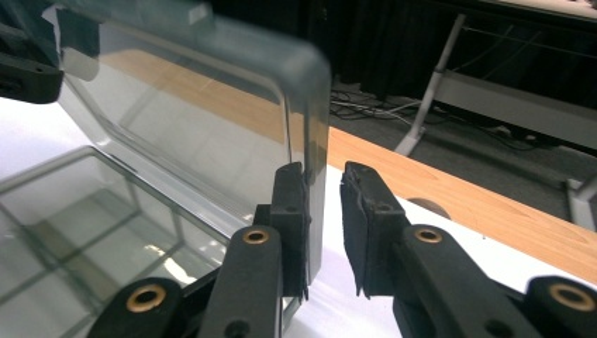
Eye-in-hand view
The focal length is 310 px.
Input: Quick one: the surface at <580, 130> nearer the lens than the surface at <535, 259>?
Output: no
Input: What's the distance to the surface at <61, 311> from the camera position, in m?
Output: 0.18 m
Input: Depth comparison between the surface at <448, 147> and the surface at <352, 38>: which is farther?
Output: the surface at <352, 38>
